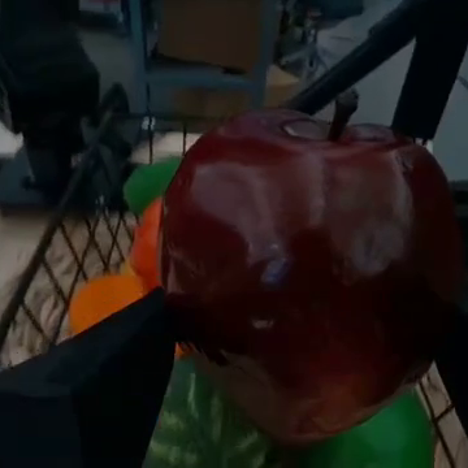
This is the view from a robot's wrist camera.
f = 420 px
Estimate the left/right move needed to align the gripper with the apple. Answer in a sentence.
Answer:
It's 0.3 cm left.
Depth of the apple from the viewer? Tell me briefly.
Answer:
Roughly 7.7 cm.
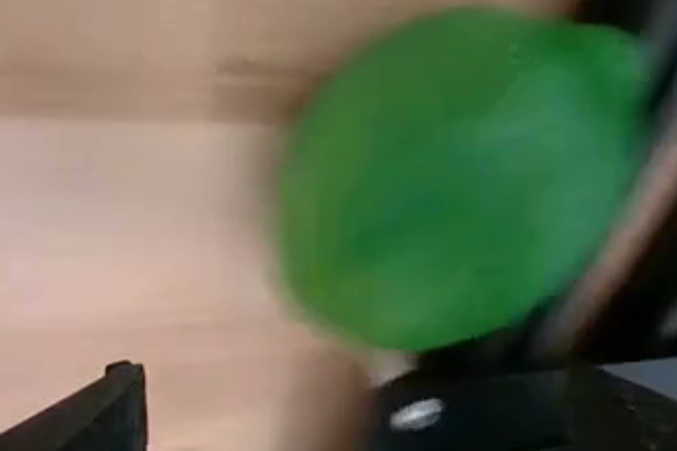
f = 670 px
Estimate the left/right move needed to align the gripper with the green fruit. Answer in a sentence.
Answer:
It's 1.4 cm right.
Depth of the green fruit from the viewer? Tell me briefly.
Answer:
Roughly 10.3 cm.
